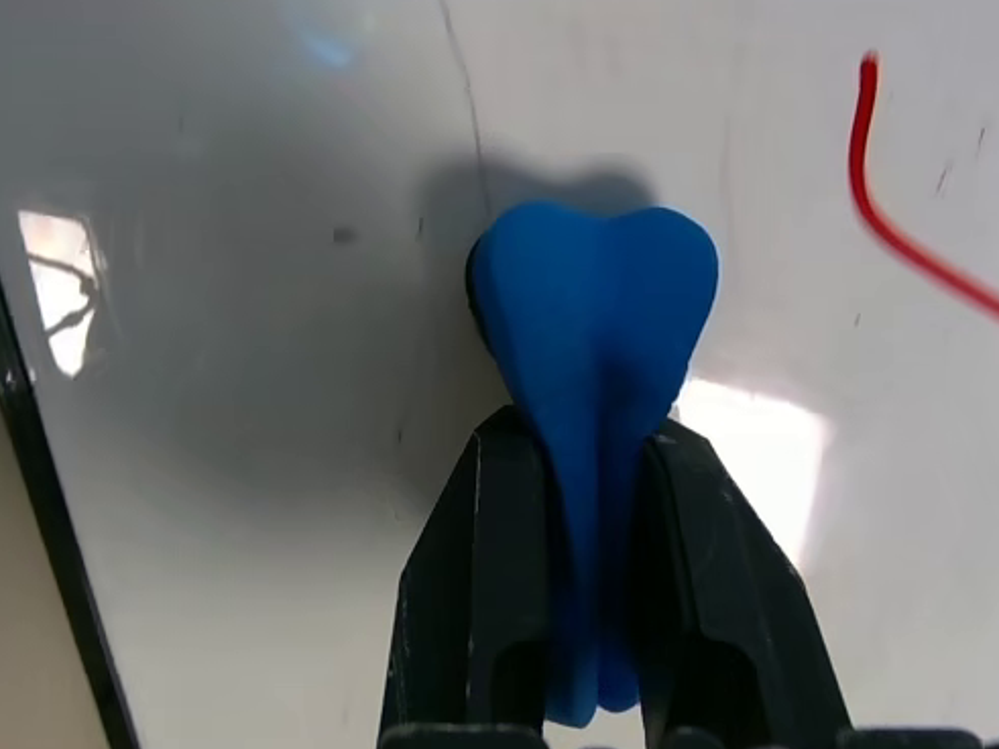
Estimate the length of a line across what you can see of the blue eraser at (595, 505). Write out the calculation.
Real size ≈ 6.8 cm
Edge pixels: (595, 214), (595, 711)
Apparent size = 711 - 214 = 497 px
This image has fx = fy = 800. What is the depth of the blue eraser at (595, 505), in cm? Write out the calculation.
Depth = focal length · real size / apparent size = 800 · 6.8 / 497 = 10.9 cm
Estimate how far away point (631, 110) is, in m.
0.12
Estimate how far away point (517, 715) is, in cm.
7.7
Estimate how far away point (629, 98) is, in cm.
11.6
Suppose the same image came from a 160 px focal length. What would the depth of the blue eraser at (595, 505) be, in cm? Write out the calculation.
Depth = focal length · real size / apparent size = 160 · 6.8 / 497 = 2.2 cm
